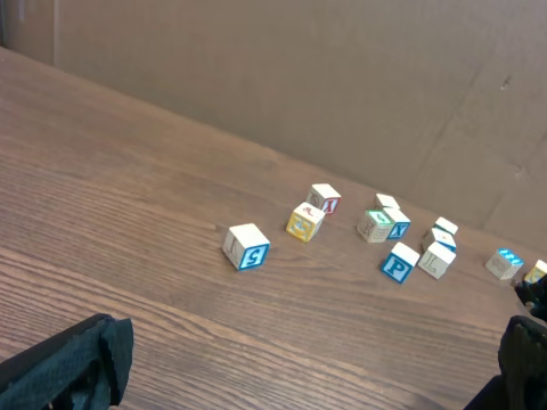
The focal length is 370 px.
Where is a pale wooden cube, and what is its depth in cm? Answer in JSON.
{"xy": [246, 245], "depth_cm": 34.2}
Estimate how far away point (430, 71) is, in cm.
54.4
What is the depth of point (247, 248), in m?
0.342
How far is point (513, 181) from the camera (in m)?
0.606
